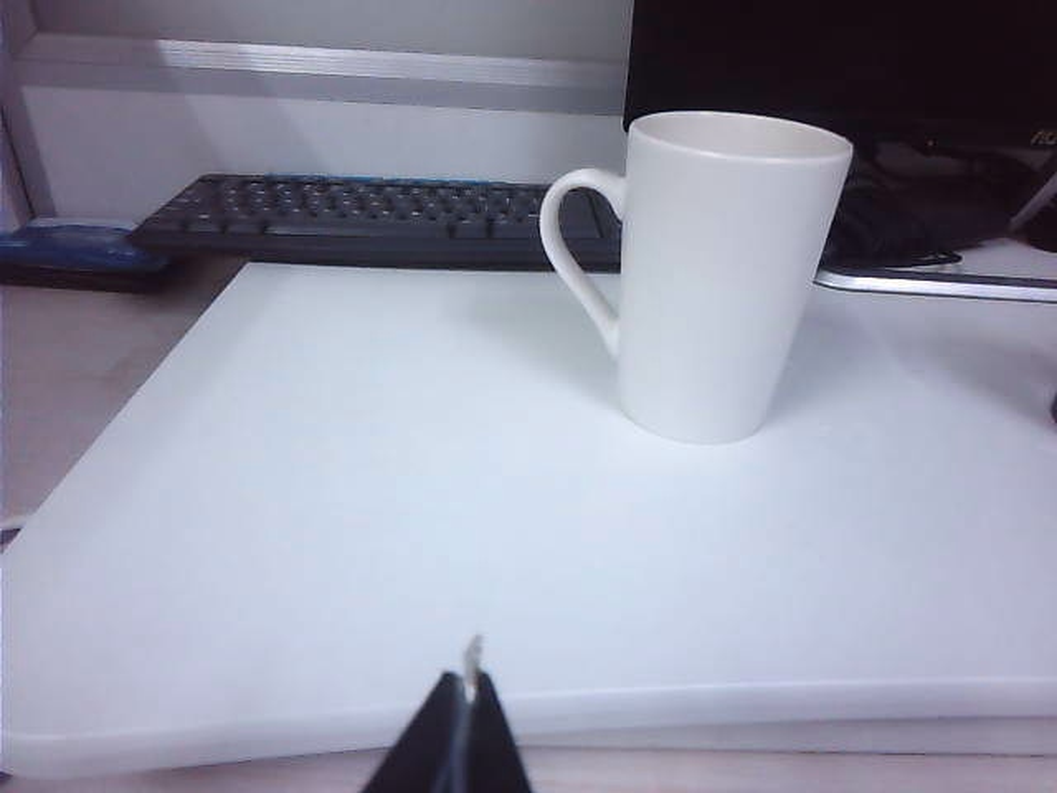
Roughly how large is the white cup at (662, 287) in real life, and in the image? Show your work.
Real size ≈ 13.5 cm
Endpoints: (623, 408), (719, 113)
Size in the image = √((719 - 623)² + (408 - 113)²) = 310 px
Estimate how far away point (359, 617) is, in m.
0.234
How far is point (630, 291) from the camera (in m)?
0.316
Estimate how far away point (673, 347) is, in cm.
30.7
